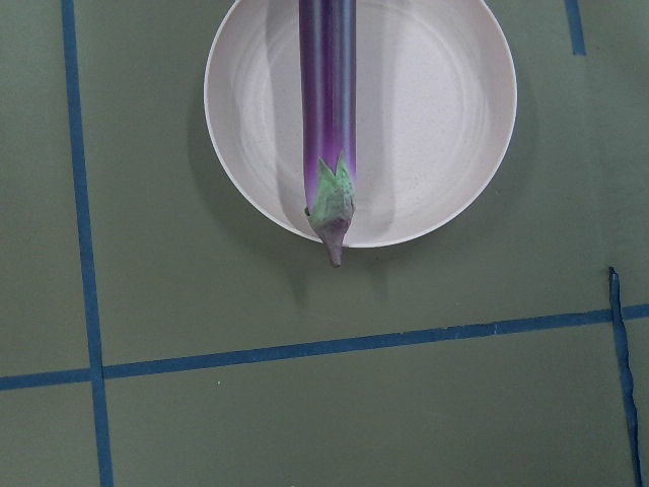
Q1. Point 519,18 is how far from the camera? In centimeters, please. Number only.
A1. 37.6

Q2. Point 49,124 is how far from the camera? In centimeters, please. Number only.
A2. 37.2

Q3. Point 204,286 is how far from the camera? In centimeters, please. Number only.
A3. 36.6

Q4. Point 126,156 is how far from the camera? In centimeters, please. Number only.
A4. 37.1

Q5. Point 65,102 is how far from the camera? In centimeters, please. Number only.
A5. 37.3

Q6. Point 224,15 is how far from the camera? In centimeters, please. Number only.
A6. 37.6

